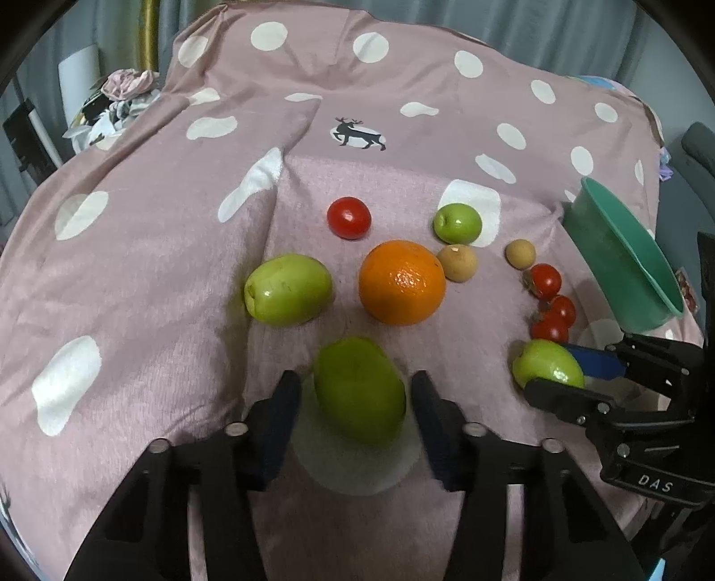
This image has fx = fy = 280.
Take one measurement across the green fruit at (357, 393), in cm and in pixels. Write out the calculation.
Real size ≈ 3.5 cm
Edge pixels: (326, 417), (394, 365)
Size in pixels = √((394 - 326)² + (417 - 365)²) = 86 px
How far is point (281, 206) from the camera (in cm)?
17.5
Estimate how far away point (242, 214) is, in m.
0.142
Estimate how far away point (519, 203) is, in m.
0.224
